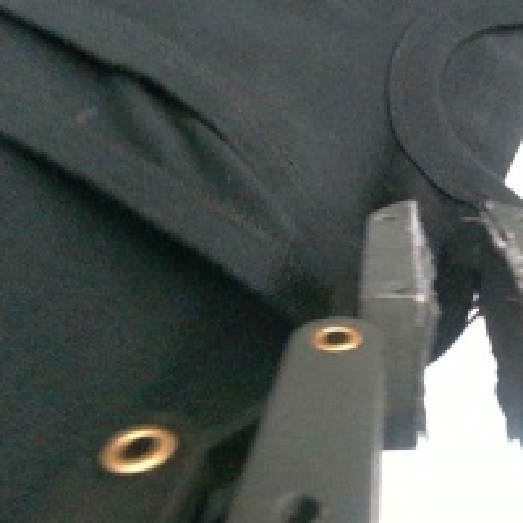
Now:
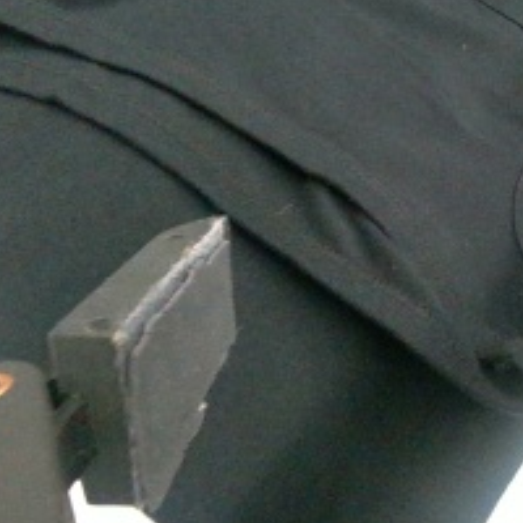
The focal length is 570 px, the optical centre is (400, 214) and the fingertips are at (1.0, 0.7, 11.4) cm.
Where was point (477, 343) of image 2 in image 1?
[339, 265]
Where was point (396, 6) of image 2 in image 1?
out of view
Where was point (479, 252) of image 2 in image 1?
[347, 147]
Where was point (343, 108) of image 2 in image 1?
out of view
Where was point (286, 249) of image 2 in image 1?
[79, 167]
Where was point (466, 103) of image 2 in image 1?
out of view
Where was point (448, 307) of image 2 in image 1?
[302, 220]
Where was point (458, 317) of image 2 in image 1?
[317, 232]
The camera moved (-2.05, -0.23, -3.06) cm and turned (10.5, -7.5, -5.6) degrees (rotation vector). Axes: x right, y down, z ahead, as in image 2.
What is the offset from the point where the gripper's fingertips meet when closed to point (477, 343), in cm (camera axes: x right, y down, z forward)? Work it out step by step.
In image 1: (339, 265)
Lens distortion: small
Corrected for the turn = (339, 265) rotated by (-10.5, 7.5, 5.6) degrees = (403, 370)
Disparity in x = 403 - 477 = -74 px
Pixels from centre = 403 - 400 = 3 px
Depth = (focal length * move right - pixels from centre * move ahead) / disparity = (570 * (-2.05) - 3 * (-3.06)) / (-74) = (-1168.5 - (-9.18)) / (-74) = -1159.32 / (-74) = 15.7 cm
Right of the camera = (x - centre x) * depth / focal length = (477 - 400) * 15.7 / 570 = 2.1 cm
Down from the camera = (y - centre y) * depth / focal length = (343 - 214) * 15.7 / 570 = 3.6 cm
Offset = (right, down, depth) - fingertips = (2.1, 3.6, 15.7) - (1.0, 0.7, 11.4) = (1.1, 2.9, 4.3) cm
Between the fingers? no
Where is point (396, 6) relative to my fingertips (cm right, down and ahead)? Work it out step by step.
In image 1: out of view, so can't triangulate
Depth by eye: about 26.4 cm
Right of the camera = (x - centre x) * depth / focal length = (396 - 400) * 26.4 / 570 = -0.2 cm
Down from the camera = (y - centre y) * depth / focal length = (6 - 214) * 26.4 / 570 = -9.6 cm
Offset = (right, down, depth) - fingertips = (-0.2, -9.6, 26.4) - (1.0, 0.7, 11.4) = (-1.2, -10.3, 15.0) cm
Between the fingers? no
